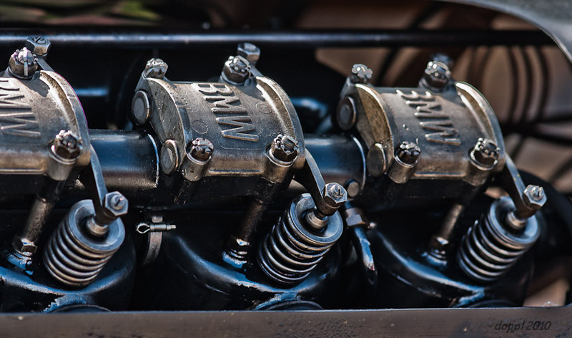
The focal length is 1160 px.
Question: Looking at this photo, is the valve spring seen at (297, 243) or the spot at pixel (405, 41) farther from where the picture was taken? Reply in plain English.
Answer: From the camera's viewpoint, the farther of the valve spring seen at (297, 243) and the spot at pixel (405, 41) is the spot at pixel (405, 41).

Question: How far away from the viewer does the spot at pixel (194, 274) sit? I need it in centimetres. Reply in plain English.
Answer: The range from the camera to the spot at pixel (194, 274) is 98.6 centimetres.

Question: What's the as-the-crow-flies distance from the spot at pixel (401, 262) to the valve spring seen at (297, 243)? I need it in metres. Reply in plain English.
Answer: A straight line from the spot at pixel (401, 262) to the valve spring seen at (297, 243) would be 0.143 metres long.

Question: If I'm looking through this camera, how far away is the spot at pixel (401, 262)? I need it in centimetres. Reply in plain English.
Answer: From the lens, the spot at pixel (401, 262) is about 107.5 centimetres away.

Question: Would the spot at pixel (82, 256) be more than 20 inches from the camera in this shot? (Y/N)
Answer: Y

